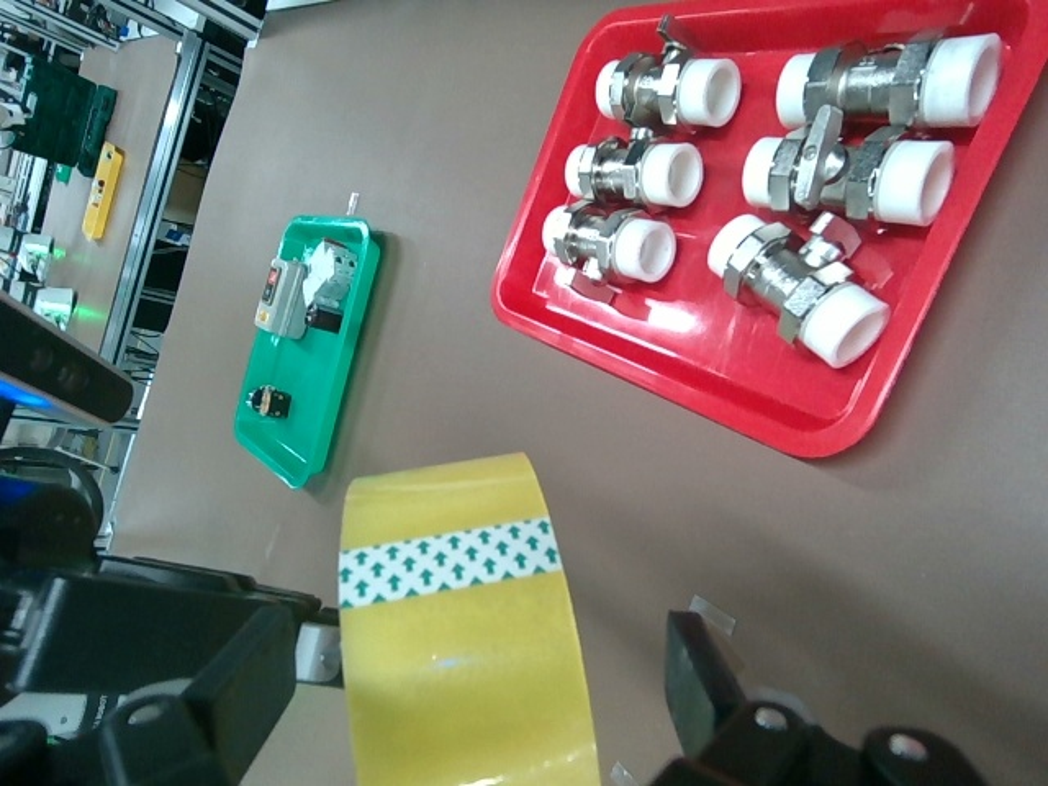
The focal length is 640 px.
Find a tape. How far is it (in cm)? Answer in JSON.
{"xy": [464, 672], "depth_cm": 15.1}
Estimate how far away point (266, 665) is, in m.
0.134
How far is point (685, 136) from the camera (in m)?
0.455
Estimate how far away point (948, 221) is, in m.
0.304
